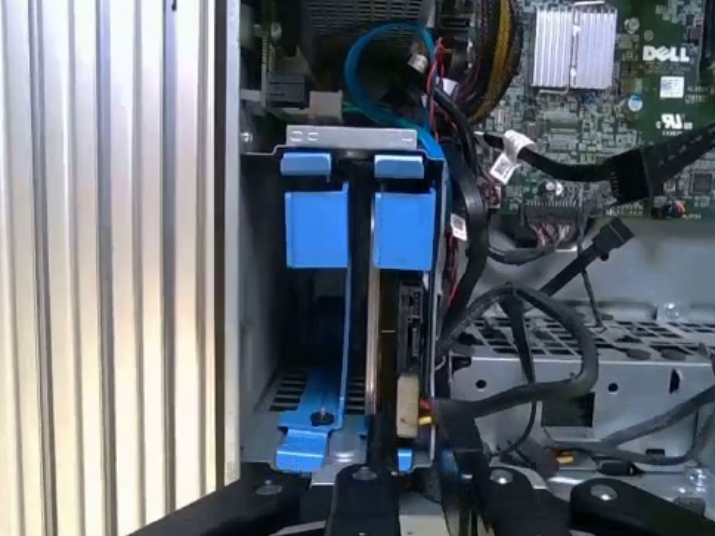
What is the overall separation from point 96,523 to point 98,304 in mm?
145

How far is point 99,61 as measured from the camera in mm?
346

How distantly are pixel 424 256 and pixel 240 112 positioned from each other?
77mm

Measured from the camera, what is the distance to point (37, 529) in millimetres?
386

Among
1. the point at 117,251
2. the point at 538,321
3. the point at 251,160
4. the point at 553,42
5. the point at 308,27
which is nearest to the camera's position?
the point at 251,160

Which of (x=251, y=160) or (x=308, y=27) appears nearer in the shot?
(x=251, y=160)

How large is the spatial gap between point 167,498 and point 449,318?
0.781 ft

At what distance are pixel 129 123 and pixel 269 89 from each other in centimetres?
18.0

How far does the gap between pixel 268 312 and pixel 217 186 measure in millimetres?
92

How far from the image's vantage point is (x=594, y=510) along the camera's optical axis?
10.0 centimetres

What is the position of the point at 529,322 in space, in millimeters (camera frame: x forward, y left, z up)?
(327, -97, -31)

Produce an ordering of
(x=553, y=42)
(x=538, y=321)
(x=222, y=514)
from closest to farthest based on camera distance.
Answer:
(x=222, y=514), (x=553, y=42), (x=538, y=321)

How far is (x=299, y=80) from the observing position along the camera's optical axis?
20.8cm

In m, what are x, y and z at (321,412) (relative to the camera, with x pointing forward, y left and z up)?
(0.243, 0.015, -0.060)

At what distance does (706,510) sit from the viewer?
8.77 inches

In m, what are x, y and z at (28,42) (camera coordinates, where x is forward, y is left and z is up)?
(0.345, 0.195, 0.134)

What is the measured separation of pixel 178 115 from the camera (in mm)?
350

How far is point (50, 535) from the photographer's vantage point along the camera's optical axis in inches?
15.30

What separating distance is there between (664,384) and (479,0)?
7.48 inches

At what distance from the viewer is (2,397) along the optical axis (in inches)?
14.70

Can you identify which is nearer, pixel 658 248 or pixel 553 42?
pixel 553 42

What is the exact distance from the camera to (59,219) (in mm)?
358
